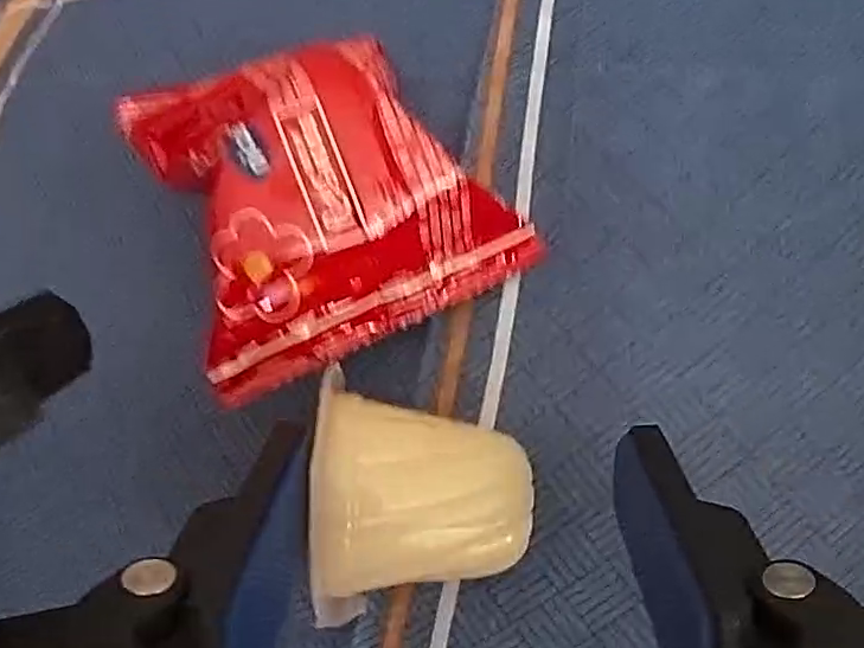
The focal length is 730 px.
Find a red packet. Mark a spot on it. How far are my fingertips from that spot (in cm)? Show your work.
Where the fingertips would meet: at (465, 447), depth ≈ 12.9 cm
Red packet: at (351, 228), depth ≈ 13.3 cm
Ahead = object depth - fingertip depth = 13.3 - 12.9 = 0.4 cm
Right of the fingertips ≈ -2.1 cm
Down from the fingertips ≈ -4.0 cm
Distance = sqrt(ahead^2 + right^2 + down^2) = sqrt(0.4^2 + (-2.1)^2 + (-4.0)^2) = 4.5 cm
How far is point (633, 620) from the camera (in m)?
0.120
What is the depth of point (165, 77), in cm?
21.1
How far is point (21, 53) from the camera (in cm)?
24.5
